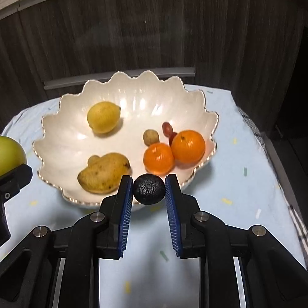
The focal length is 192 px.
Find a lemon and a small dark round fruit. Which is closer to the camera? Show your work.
Lemon: pixel (103, 117), depth: about 31.5 cm
Small dark round fruit: pixel (148, 189), depth: about 11.5 cm
Comparison: 11.5 < 31.5
Closer: small dark round fruit
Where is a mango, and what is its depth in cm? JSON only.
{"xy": [104, 172], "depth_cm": 24.5}
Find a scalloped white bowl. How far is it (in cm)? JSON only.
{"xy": [58, 115], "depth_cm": 32.3}
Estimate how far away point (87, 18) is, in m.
0.503
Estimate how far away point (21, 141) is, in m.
0.353
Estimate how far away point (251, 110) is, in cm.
75.3
